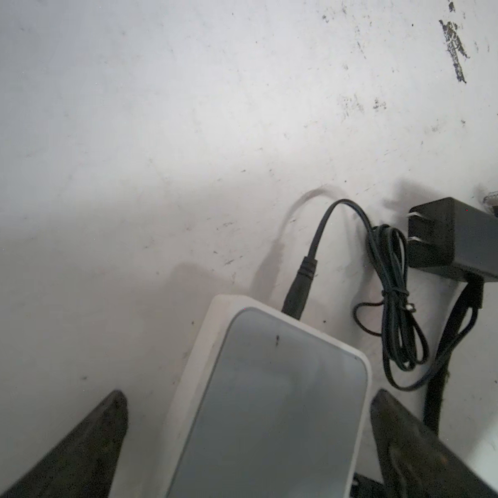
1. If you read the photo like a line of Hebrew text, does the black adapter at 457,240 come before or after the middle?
before
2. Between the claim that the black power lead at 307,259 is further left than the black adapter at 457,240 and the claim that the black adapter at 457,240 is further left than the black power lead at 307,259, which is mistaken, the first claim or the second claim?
the second claim
